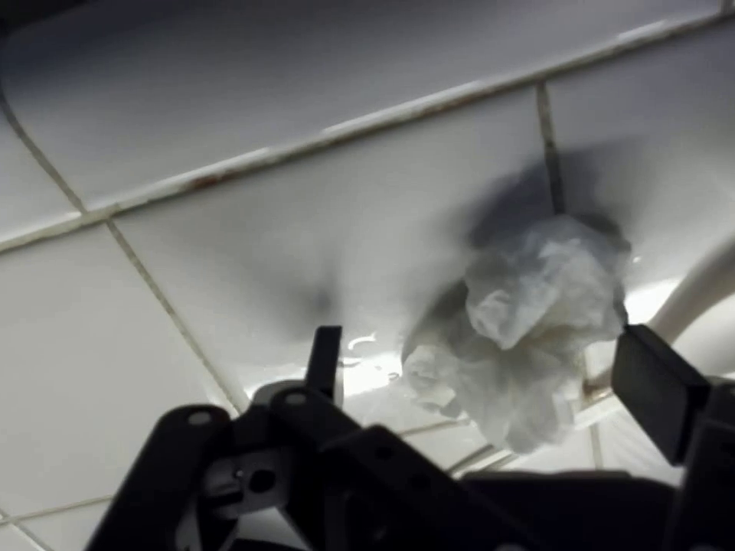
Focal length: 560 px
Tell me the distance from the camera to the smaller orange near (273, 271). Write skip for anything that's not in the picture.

skip

depth from camera for the spot at (712, 311)

About 15.7 centimeters.

What's the depth to the spot at (616, 233)?

About 14.8 centimeters.

